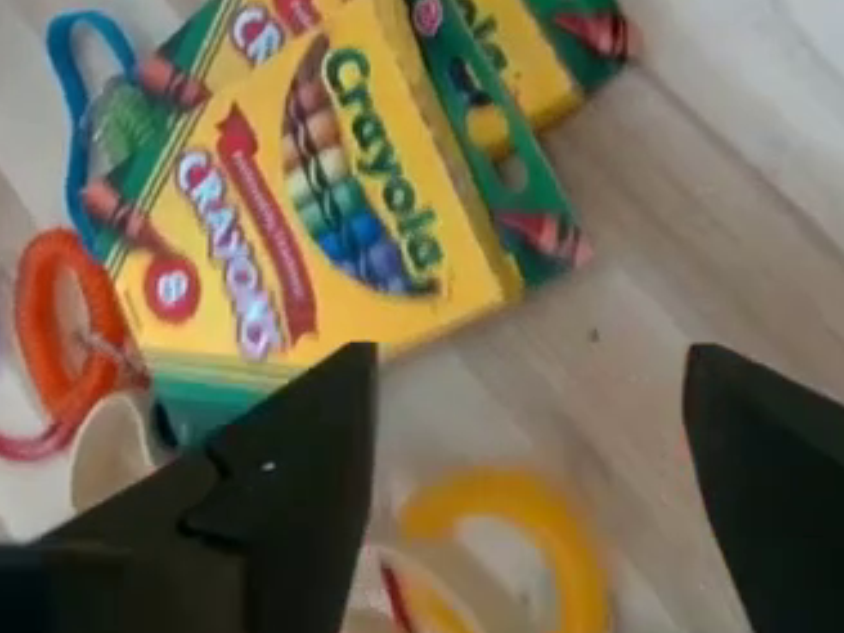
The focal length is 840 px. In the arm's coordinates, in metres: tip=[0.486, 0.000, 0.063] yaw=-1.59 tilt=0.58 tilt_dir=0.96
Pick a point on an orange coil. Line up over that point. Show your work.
Orange coil: at (55, 253)
Spot straight below the gripper: (675, 307)
Gap right in the image: about -0.185 m
Gap up in the image: about 0.004 m
Image right, in the arm's axes = (cos(yaw), sin(yaw)) = (cos(-1.59), sin(-1.59)) = (-0.019, -1.000)
Image up, in the arm's axes = (-sin(yaw), cos(yaw)) = (1.000, -0.019)
Move = gap right * image right + gap up * image up = -0.185 * (-0.019, -1.000) + 0.004 * (1.000, -0.019) = (0.008, 0.185) m
New position = tip + move = (0.486, 0.000) + (0.008, 0.185) = (0.494, 0.185) m
Distance to move = sqrt(0.008^2 + 0.185^2) = 0.185 m
Already lined up (within 0.02 m)? 0.185 >= 0.02, so no
